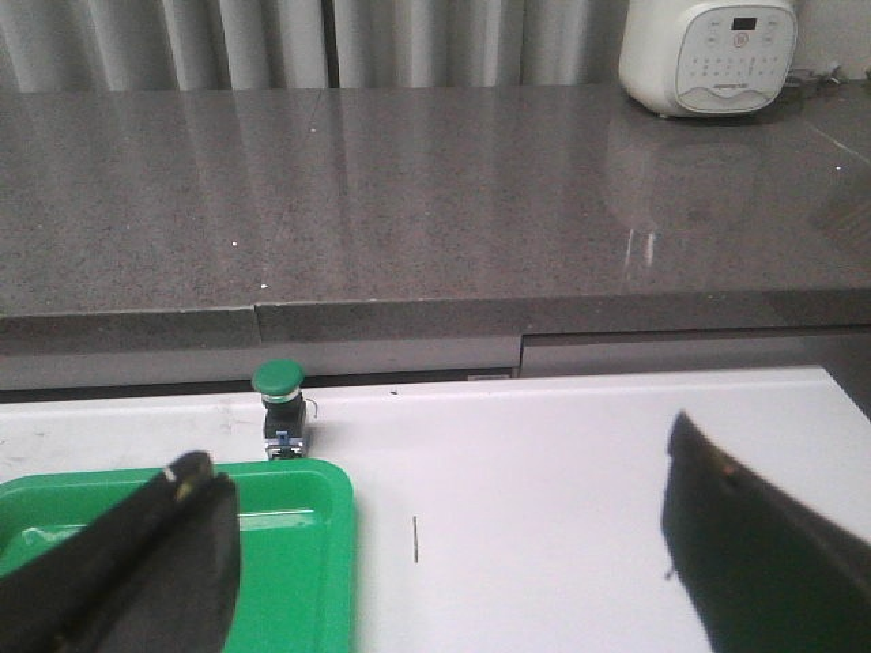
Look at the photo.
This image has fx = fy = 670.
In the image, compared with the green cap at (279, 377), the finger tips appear lower.
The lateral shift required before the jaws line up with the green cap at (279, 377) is 121 millimetres to the left.
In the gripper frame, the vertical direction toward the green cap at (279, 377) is down.
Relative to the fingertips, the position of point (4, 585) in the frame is lower.
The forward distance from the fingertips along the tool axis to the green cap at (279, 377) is 358 millimetres.
